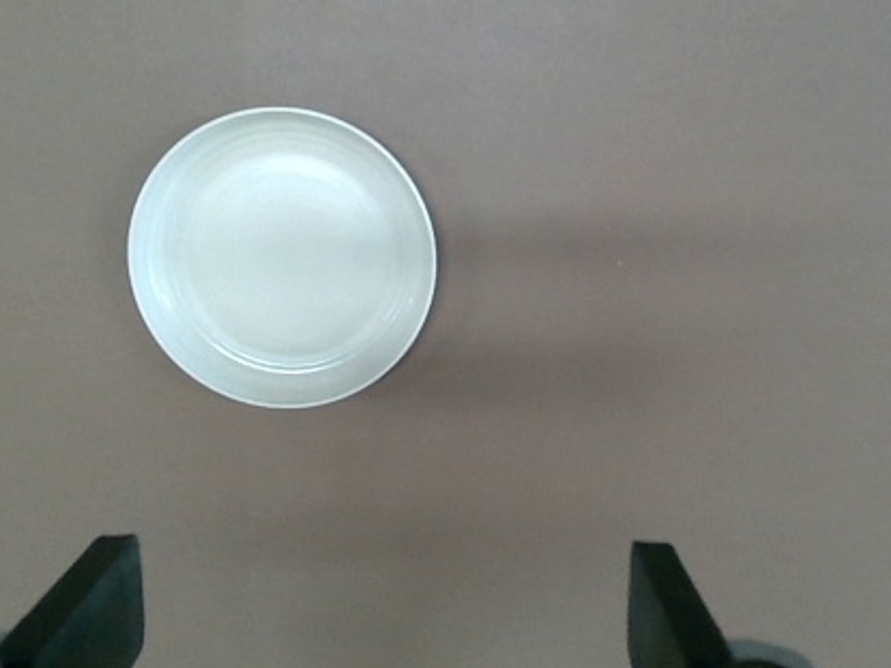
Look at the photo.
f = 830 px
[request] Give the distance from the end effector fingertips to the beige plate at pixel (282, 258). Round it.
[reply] Roughly 41 cm.
